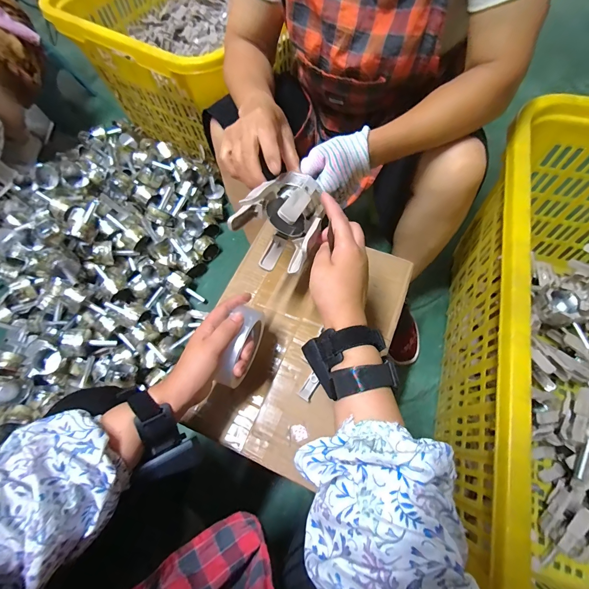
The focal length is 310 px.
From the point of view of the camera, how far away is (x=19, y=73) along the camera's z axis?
0.79 m

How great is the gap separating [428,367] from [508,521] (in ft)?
1.53

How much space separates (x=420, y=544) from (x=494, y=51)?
1.758ft

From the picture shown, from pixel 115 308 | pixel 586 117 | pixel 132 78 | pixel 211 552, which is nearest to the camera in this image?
pixel 211 552

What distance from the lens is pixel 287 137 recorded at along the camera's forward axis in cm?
38.0

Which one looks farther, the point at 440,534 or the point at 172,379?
the point at 172,379

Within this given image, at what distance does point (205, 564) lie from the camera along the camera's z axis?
1.321ft

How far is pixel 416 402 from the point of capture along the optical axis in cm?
71.1

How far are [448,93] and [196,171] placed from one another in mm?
692

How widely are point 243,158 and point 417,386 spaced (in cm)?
63.6

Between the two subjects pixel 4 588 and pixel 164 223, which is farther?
pixel 164 223

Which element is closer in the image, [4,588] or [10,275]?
[4,588]

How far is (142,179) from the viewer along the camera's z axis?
830 mm

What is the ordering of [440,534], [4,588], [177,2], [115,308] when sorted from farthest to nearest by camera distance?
[177,2]
[115,308]
[4,588]
[440,534]

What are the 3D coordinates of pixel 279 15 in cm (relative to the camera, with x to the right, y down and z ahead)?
(-2.3, -43.5, 47.7)

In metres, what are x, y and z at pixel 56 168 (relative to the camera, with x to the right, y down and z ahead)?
(-0.664, -0.350, 0.855)

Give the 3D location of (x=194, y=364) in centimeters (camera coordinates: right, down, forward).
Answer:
(-11.1, 7.8, 33.8)

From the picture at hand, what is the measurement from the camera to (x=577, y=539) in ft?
1.77

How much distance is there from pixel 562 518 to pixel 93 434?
30.60 inches

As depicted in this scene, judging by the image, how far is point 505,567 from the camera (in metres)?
0.28

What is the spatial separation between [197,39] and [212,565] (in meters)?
1.24

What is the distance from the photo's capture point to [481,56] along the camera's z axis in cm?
39.9

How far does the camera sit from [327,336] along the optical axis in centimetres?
30.7
